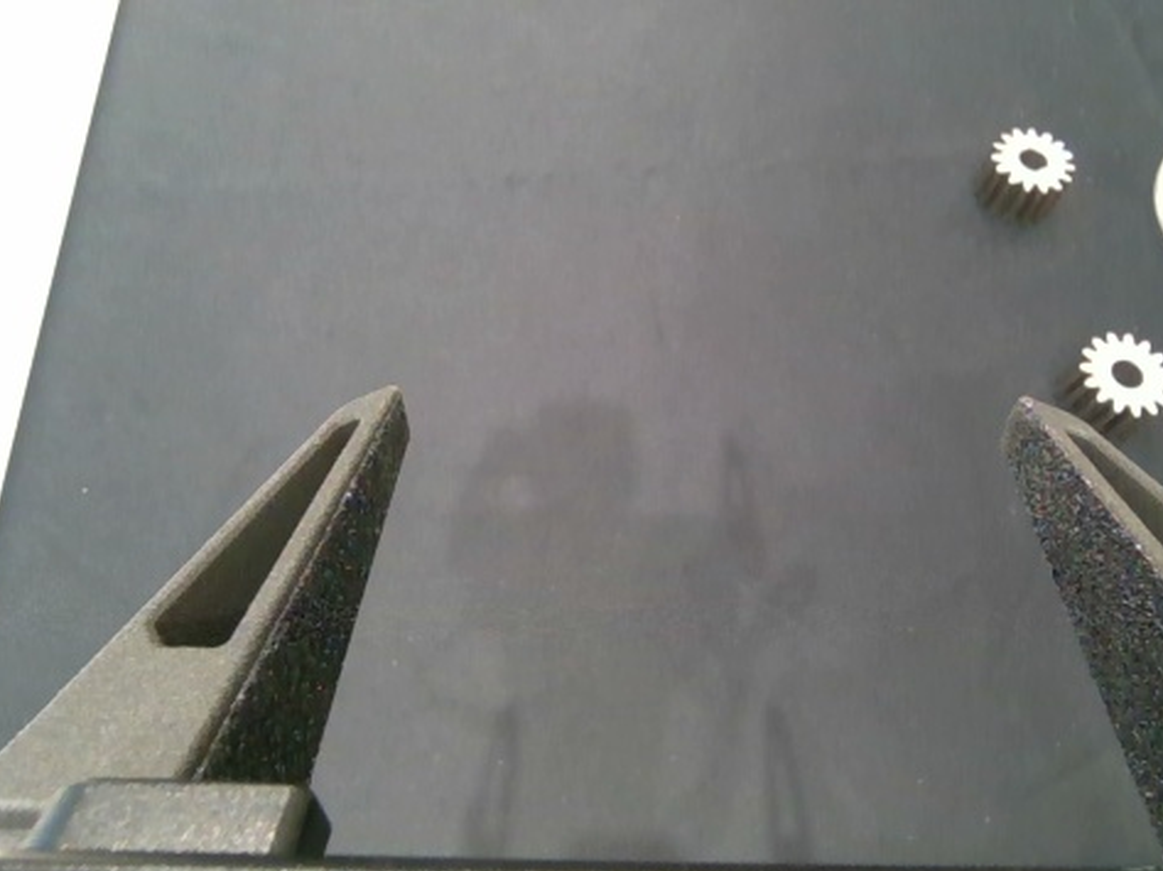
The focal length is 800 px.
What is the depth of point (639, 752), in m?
0.307
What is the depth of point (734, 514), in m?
0.346
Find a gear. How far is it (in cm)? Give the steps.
Position in the image: (1029, 168)
Opposite edges: (1008, 216), (1045, 135)
Size in pixels = sqrt((1045 - 1008)^2 + (216 - 135)^2) = 89 px
Real size ≈ 4.3 cm
Depth = focal length * real size / size in pixels = 800 * 4.3 / 89 = 38.7 cm
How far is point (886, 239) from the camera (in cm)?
40.8
